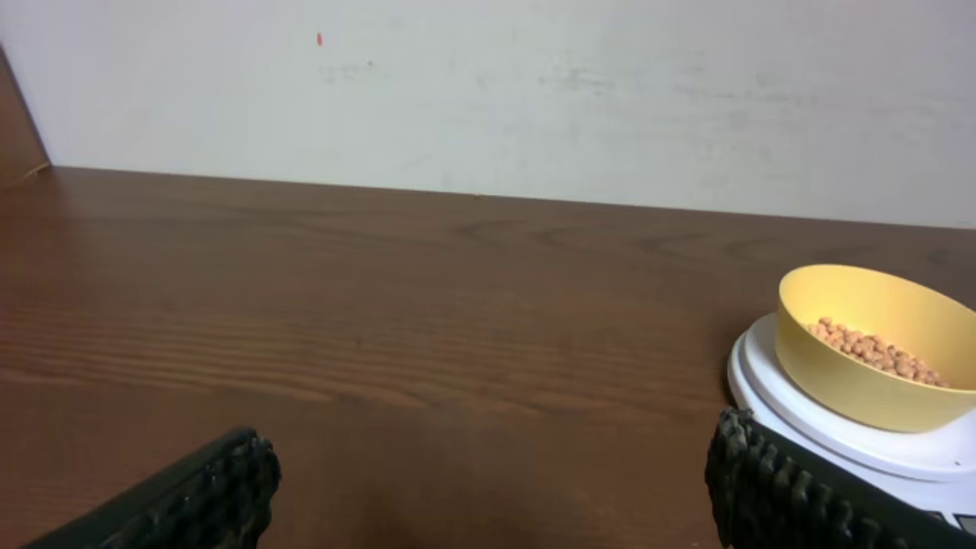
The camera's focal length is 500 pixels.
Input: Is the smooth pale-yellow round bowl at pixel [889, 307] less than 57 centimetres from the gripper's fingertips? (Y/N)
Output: Y.
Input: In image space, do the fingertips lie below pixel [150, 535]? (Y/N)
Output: N.
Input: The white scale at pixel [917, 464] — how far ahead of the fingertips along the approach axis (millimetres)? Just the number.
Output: 119
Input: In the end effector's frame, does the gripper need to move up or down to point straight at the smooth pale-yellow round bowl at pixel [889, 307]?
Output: down
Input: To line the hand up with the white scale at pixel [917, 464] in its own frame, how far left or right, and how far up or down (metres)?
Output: right: 0.225, then down: 0.131
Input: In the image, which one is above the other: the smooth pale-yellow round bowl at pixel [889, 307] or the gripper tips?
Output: The smooth pale-yellow round bowl at pixel [889, 307].
